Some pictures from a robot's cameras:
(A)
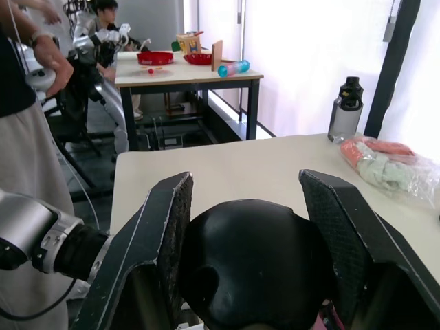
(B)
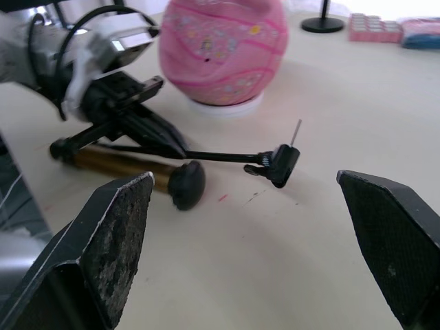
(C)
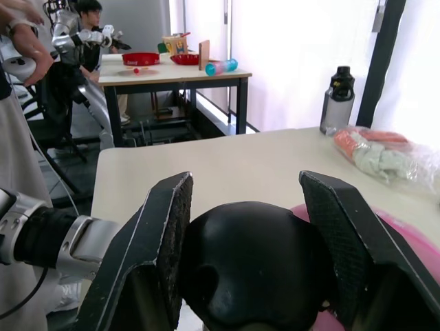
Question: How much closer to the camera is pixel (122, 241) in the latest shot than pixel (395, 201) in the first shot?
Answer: 533 millimetres

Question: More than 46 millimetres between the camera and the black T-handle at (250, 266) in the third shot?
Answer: yes

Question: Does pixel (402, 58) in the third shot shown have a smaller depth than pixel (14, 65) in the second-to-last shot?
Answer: no

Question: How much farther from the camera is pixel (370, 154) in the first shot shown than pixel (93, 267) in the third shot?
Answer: 392 millimetres

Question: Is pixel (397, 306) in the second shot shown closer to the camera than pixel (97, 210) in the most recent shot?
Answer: yes

